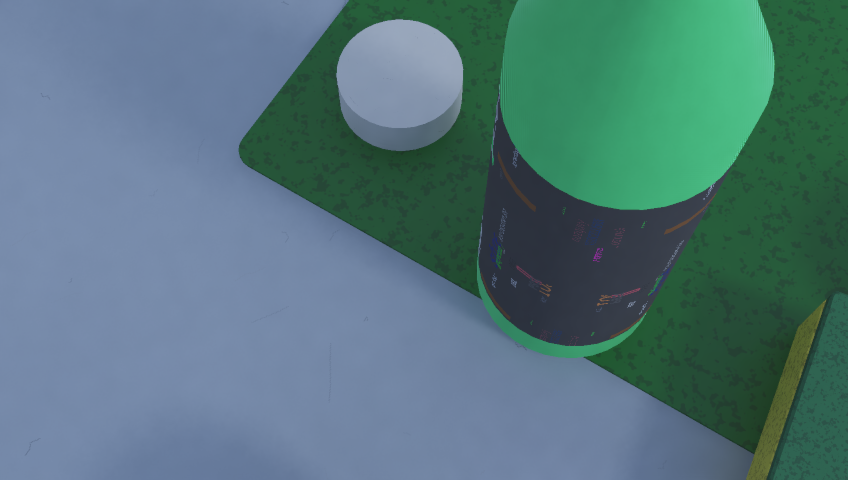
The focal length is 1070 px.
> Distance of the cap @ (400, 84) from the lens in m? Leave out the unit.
0.430
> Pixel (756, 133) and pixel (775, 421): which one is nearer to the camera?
pixel (775, 421)
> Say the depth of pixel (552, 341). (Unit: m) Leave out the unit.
0.390
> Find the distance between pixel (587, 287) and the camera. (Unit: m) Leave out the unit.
0.336
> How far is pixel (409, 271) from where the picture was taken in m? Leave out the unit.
0.420
